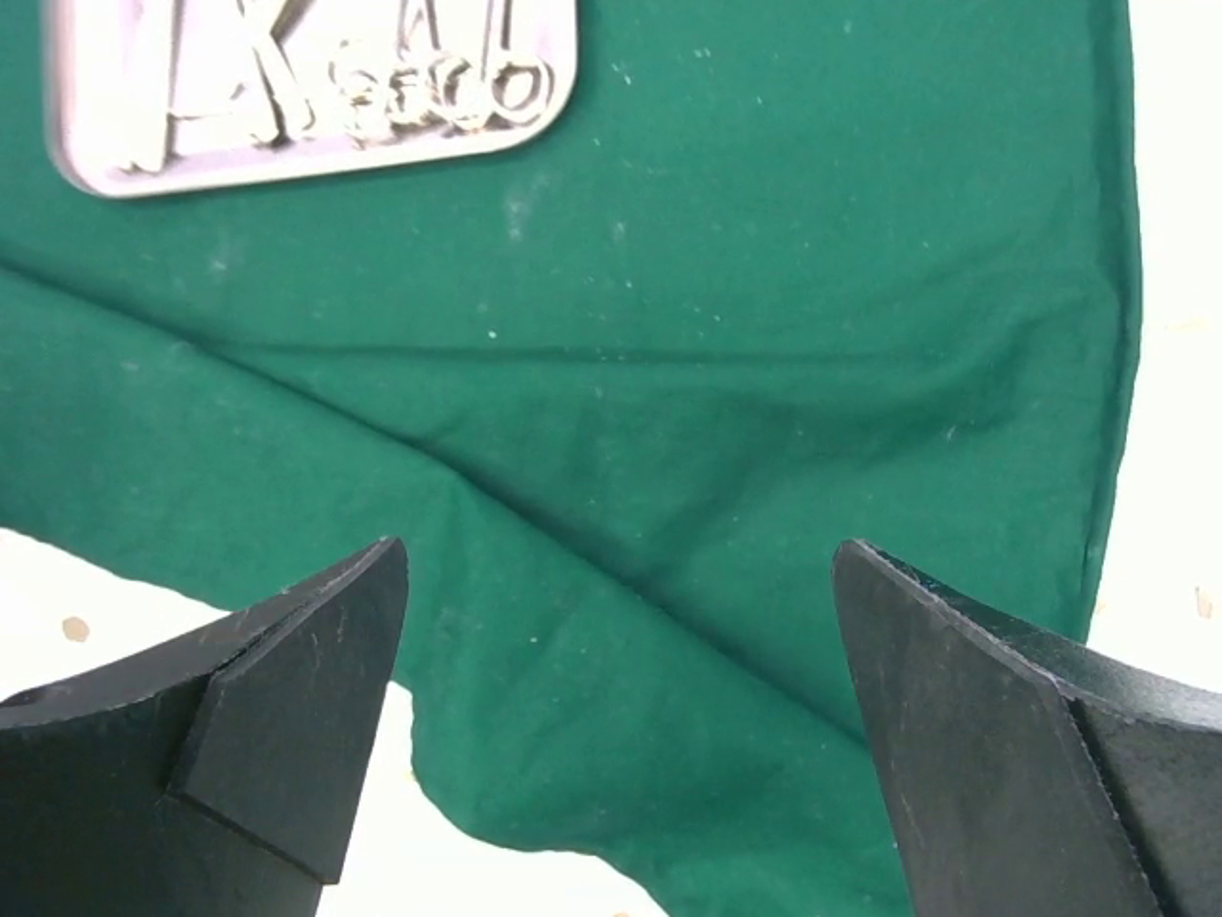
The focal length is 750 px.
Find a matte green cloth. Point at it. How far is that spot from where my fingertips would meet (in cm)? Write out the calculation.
Where the fingertips would meet: pixel (619, 561), depth ≈ 14.9 cm
Matte green cloth: pixel (799, 297), depth ≈ 28.5 cm
Forward = object depth - fingertip depth = 28.5 - 14.9 = 13.6 cm
Right of the fingertips ≈ 6.7 cm
Down from the fingertips ≈ -8.4 cm
Distance = √(forward² + right² + down²) = √(13.6² + 6.7² + (-8.4)²) = 17.3 cm
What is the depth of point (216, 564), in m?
0.33
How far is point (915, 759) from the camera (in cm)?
10.9
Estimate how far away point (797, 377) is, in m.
0.28
